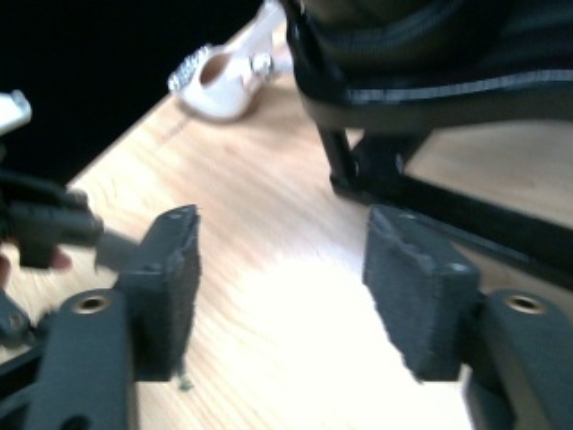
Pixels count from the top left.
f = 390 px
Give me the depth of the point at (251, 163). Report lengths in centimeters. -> 35 centimeters
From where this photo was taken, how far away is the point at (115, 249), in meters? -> 0.21 meters
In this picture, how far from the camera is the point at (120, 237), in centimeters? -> 21 centimeters
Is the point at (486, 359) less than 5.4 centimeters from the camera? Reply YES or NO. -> NO
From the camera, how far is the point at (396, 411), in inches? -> 8 inches
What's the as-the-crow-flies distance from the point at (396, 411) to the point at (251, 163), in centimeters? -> 22 centimeters
